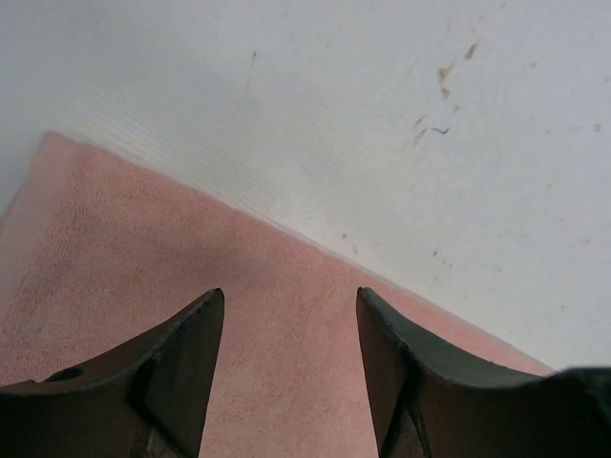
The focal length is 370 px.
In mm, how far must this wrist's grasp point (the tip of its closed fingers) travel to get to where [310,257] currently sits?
91

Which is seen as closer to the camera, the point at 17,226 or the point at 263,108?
the point at 17,226

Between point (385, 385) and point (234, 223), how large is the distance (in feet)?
0.468

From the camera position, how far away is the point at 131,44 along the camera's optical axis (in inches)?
7.60

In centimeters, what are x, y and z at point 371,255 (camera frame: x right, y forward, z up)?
(4.1, 25.6, -1.6)

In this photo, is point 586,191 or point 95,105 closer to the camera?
point 95,105

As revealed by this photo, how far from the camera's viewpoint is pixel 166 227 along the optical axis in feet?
0.670

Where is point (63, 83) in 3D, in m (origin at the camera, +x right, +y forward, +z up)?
(-0.123, 0.183, 0.074)

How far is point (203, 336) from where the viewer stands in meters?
0.116

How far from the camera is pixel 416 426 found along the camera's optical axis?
0.238 feet

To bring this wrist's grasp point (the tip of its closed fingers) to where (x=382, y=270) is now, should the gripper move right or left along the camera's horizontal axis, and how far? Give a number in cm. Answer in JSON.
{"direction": "right", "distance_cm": 5.7}

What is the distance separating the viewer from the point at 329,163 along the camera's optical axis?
0.240 m

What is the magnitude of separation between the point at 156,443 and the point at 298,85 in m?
0.204

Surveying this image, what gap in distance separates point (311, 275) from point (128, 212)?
113mm

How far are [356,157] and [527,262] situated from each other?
0.185 m

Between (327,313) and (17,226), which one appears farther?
(327,313)

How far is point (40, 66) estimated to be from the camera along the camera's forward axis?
17.9 cm

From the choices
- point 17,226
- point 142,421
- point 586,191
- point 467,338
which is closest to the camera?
point 142,421

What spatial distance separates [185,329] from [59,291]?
0.127 metres

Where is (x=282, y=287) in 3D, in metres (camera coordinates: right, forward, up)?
(-0.018, 0.232, -0.035)

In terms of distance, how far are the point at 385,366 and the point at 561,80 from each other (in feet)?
1.117

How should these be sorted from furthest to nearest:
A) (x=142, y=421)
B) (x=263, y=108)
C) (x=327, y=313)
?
(x=327, y=313) → (x=263, y=108) → (x=142, y=421)

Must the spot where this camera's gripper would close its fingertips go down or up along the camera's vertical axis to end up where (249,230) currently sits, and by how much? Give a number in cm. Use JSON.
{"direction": "up", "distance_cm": 2.5}

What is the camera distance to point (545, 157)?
317 mm

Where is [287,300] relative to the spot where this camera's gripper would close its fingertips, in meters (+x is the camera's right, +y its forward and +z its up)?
(-0.007, 0.086, -0.018)

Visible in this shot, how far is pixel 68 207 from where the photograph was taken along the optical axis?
18.6cm

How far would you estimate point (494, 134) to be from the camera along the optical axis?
0.293 metres
